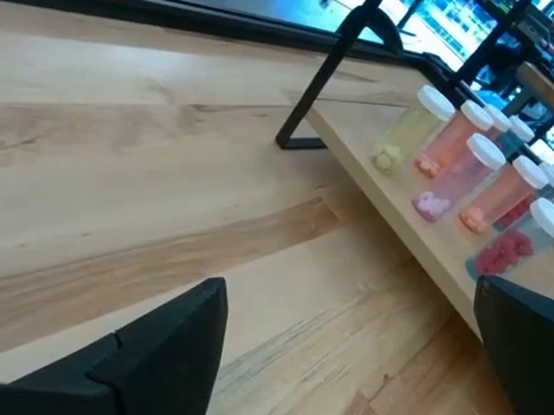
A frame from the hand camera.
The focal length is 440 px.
**Question:** If the photo were mistakenly rotated 180 degrees and then flipped top-to-bottom, which side of centre would the pink bottle at (x=479, y=161) be on, right or left?
**Answer:** left

**Question:** Drag the pink bottle at (x=479, y=161) horizontally toward the nearest side edge of the frame. Which of its sides is at the back, left or right?
**Answer:** left

